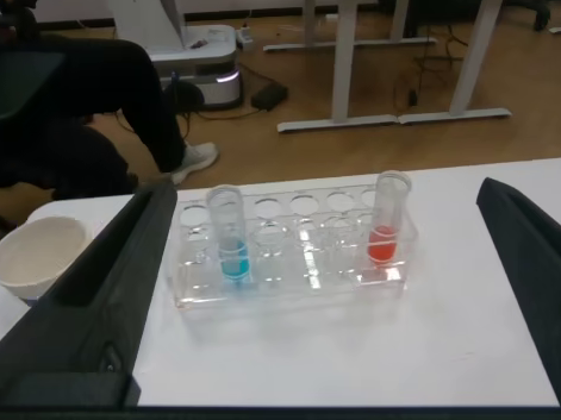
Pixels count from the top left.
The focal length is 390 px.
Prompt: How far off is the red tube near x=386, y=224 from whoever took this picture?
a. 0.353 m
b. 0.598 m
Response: a

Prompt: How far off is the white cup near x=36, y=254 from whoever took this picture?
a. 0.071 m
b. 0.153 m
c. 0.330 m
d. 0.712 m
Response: c

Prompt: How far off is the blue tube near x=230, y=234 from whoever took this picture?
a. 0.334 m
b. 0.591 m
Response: a

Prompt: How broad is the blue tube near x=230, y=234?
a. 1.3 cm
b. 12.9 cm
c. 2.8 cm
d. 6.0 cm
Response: c

